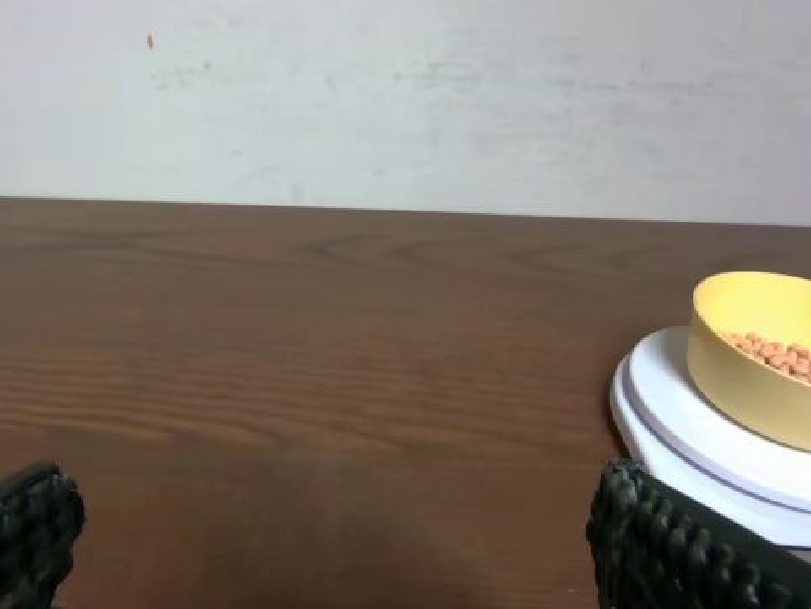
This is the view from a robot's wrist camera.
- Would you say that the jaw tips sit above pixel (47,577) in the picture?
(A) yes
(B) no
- (A) yes
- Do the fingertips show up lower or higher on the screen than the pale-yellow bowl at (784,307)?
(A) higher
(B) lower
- (B) lower
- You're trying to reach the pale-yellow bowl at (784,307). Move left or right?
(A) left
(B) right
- (B) right
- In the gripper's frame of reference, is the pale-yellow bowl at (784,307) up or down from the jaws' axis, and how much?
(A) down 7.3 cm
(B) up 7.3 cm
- (A) down 7.3 cm
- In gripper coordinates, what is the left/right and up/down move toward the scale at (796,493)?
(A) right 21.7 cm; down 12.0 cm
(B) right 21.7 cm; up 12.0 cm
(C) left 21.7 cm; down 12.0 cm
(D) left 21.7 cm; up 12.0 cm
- (A) right 21.7 cm; down 12.0 cm
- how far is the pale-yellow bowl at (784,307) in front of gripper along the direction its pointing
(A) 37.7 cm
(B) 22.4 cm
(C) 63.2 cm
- (B) 22.4 cm
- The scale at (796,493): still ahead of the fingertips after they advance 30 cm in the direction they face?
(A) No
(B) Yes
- (A) No
